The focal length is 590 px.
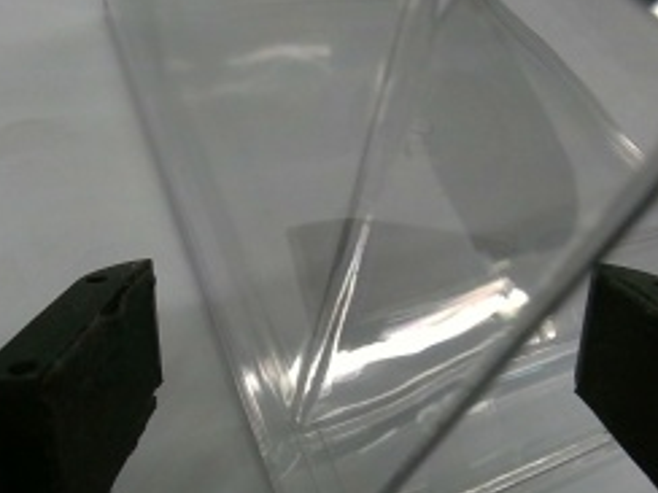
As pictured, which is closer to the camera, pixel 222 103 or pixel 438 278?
pixel 438 278

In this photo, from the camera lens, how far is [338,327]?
0.14m

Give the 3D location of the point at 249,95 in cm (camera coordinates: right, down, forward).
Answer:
(-2.5, -4.8, 18.6)

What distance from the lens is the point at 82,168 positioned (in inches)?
6.18

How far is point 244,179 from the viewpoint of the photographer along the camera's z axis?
16.4 centimetres

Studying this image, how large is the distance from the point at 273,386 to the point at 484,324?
0.05 meters

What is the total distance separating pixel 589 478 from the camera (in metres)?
0.13

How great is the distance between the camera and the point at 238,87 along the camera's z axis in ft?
0.62

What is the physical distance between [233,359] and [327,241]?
0.134 ft

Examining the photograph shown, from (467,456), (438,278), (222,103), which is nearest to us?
(467,456)

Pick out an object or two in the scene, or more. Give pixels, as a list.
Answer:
- clear box [389,211]

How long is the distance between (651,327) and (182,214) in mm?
111

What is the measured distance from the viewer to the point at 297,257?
5.89 inches

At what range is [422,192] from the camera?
17.3cm

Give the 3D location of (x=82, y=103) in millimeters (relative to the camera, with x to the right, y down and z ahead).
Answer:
(-73, -42, 172)

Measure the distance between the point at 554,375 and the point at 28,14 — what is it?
0.643 ft

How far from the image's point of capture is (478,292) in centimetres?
14.9

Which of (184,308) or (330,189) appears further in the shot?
(330,189)
